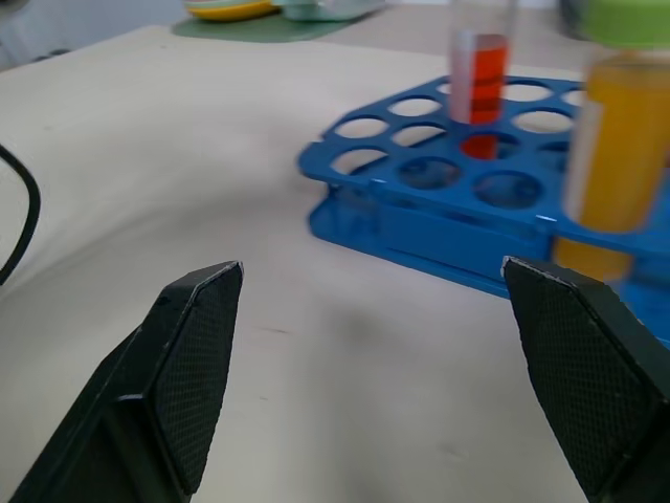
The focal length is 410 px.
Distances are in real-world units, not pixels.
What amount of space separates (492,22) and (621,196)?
101 millimetres

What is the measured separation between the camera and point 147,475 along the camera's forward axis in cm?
6.0

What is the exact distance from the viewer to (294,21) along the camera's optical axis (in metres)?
0.604

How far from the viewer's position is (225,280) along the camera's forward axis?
8.9cm

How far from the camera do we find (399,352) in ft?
0.534

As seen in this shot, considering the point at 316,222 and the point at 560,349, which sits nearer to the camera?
the point at 560,349

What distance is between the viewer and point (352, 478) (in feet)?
0.422

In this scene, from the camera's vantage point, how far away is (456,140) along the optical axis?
210 mm

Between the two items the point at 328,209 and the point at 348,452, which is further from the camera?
the point at 328,209

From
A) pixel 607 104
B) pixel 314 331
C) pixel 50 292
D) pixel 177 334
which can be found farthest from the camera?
pixel 50 292

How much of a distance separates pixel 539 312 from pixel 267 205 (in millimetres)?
191

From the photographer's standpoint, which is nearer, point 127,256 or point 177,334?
point 177,334

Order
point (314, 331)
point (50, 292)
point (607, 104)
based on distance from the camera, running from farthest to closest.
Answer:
point (50, 292)
point (314, 331)
point (607, 104)

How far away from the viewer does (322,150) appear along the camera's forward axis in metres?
0.218

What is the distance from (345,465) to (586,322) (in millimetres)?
94

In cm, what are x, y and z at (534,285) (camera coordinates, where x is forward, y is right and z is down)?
(8.6, 4.2, 0.7)

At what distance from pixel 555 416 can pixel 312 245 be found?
157 millimetres

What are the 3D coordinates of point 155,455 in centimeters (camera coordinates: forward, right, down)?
(6.0, -2.5, 3.0)

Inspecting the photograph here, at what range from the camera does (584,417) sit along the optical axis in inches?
2.67

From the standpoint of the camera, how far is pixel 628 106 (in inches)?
4.87

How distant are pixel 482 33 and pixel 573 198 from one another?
0.094m

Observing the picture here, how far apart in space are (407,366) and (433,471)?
4.1 centimetres

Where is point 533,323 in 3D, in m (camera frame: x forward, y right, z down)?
(0.086, 0.042, 0.015)
